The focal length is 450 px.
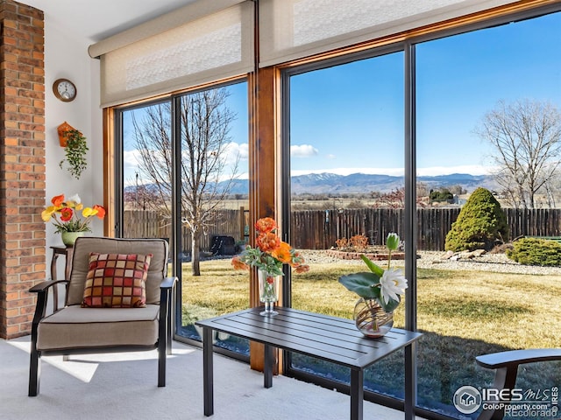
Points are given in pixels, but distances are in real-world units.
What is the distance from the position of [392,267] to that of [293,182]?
35.0 inches

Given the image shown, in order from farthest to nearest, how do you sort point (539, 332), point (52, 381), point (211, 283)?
point (211, 283), point (52, 381), point (539, 332)

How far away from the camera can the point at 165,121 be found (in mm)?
3932

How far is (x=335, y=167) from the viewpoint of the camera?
2.86 m

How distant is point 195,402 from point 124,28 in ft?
10.3

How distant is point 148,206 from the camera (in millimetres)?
4062

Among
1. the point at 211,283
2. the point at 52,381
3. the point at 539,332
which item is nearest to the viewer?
the point at 539,332

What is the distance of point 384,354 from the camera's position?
195cm

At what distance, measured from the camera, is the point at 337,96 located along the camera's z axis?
9.35ft

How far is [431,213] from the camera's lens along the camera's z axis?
2.45 metres

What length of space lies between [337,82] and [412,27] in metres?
0.61

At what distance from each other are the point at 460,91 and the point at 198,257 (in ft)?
7.57

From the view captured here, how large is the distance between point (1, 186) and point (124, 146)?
3.55ft

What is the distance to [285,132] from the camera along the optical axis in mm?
3070

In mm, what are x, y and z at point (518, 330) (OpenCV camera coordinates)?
(1152, 583, 2182)

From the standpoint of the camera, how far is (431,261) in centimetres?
245

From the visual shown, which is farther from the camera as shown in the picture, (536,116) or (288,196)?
(288,196)

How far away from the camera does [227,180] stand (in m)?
3.48

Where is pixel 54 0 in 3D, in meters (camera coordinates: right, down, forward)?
(-1.80, -1.67, 3.59)

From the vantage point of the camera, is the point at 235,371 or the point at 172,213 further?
the point at 172,213

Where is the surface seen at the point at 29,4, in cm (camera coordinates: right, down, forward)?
(-209, -171, 375)

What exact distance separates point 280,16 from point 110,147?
2.20 metres

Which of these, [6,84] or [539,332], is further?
[6,84]
